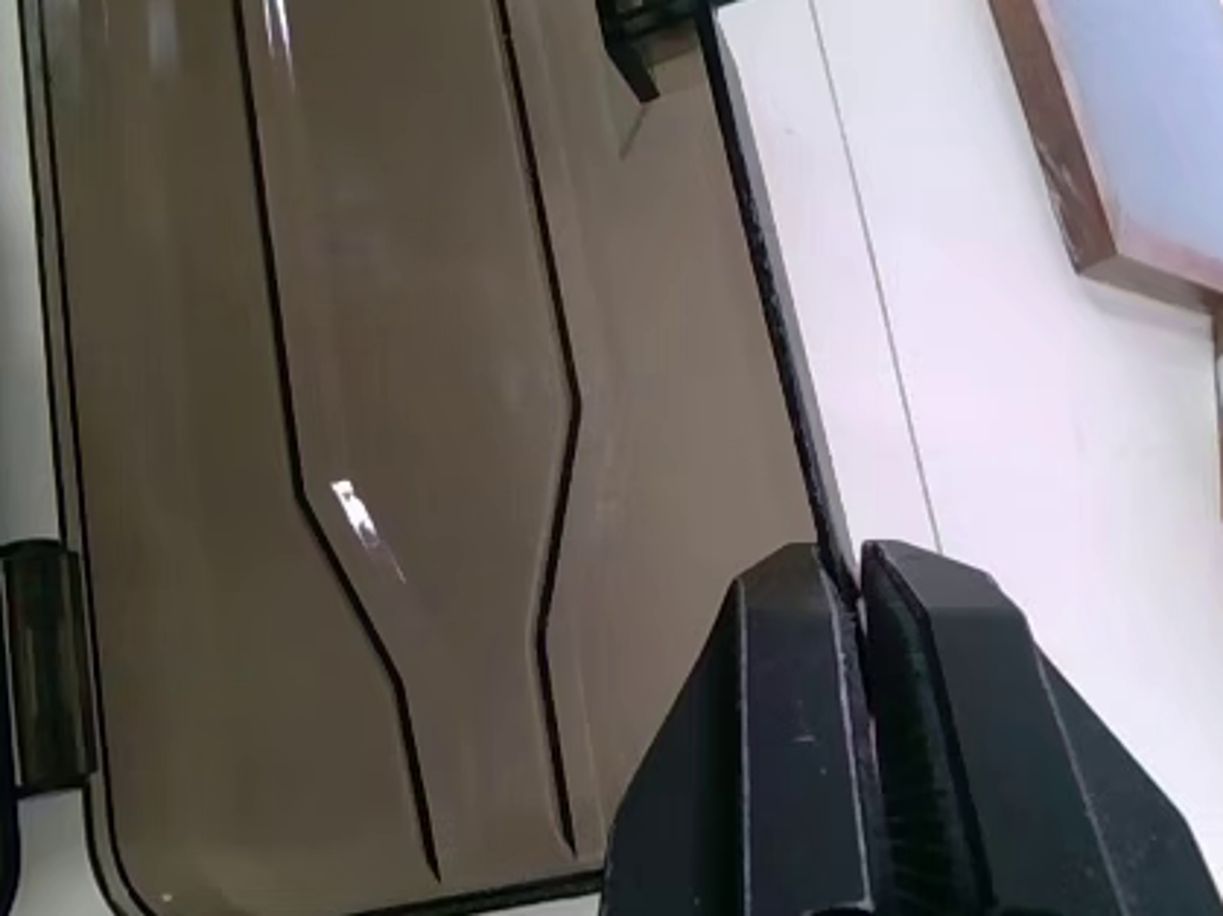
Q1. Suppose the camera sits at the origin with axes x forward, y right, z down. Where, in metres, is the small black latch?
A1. (0.125, -0.070, 0.010)

